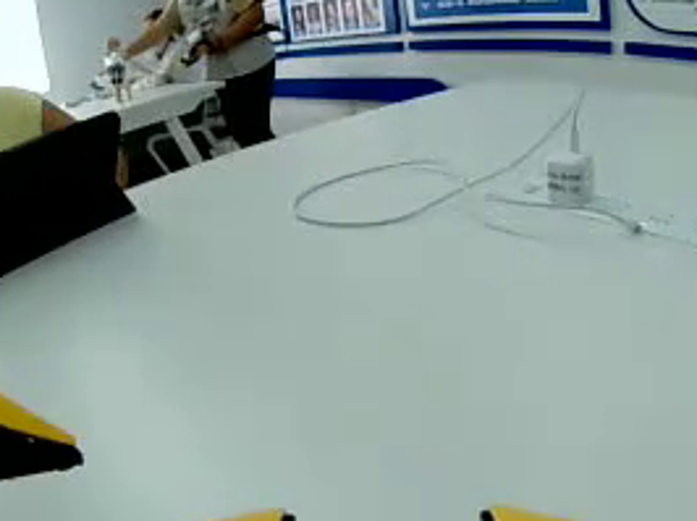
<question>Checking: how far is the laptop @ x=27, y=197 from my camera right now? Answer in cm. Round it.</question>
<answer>51 centimeters</answer>
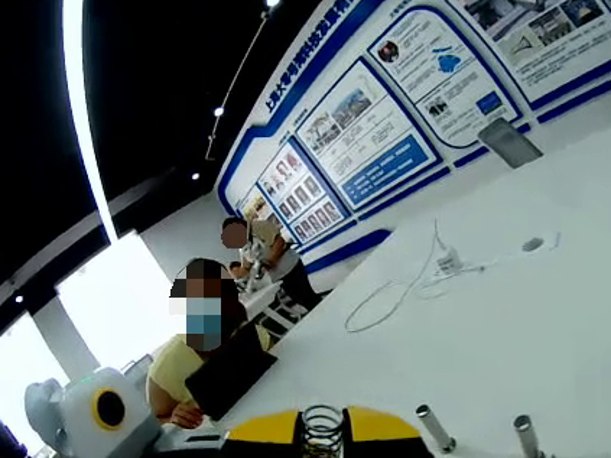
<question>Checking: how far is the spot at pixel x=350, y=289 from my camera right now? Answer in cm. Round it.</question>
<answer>88 centimeters</answer>
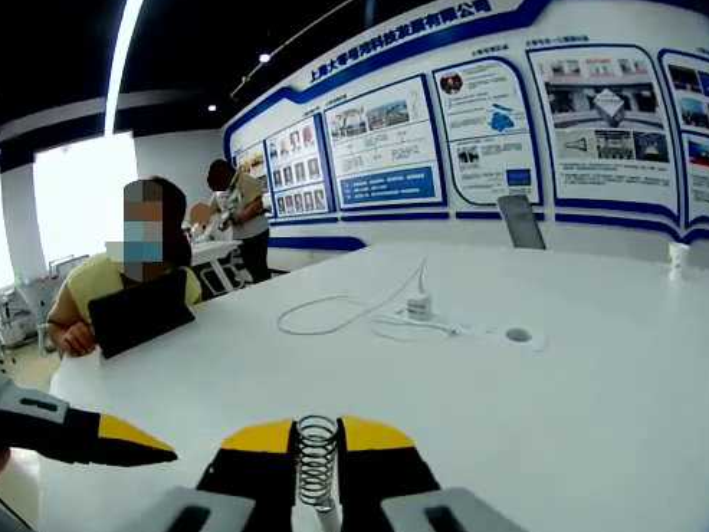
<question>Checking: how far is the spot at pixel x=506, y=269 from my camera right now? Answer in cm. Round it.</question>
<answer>70 centimeters</answer>
